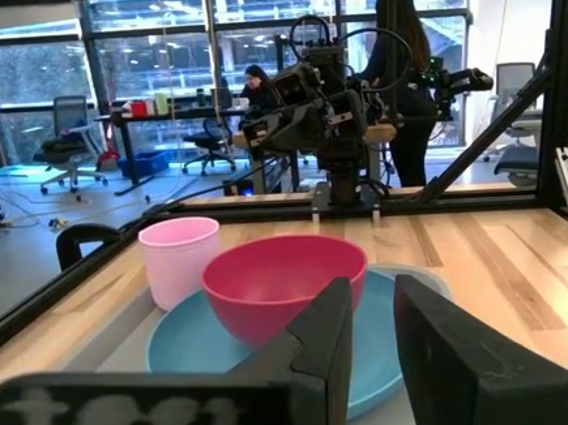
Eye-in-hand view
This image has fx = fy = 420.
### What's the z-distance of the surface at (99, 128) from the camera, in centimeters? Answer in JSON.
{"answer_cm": 491.2}

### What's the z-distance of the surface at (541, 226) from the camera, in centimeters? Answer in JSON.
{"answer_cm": 64.7}

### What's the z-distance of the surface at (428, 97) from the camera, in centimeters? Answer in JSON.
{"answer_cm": 212.8}

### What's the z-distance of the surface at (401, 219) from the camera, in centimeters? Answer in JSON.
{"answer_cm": 73.9}

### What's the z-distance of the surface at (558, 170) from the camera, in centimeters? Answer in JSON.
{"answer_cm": 68.1}

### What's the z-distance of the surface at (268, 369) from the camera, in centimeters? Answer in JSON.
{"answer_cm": 6.1}

